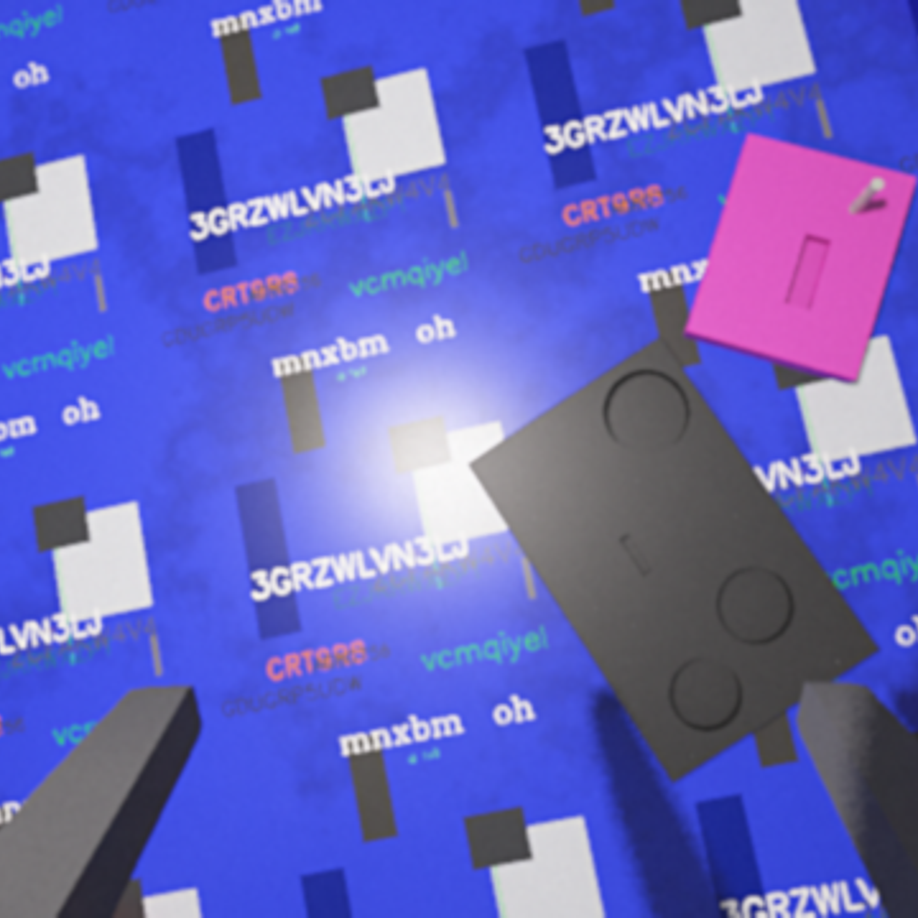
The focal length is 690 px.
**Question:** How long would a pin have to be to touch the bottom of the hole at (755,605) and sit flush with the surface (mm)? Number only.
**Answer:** 7

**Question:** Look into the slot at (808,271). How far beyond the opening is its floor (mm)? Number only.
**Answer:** 6

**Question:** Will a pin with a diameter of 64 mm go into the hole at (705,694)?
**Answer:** no

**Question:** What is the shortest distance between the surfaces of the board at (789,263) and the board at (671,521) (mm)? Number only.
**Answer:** 11

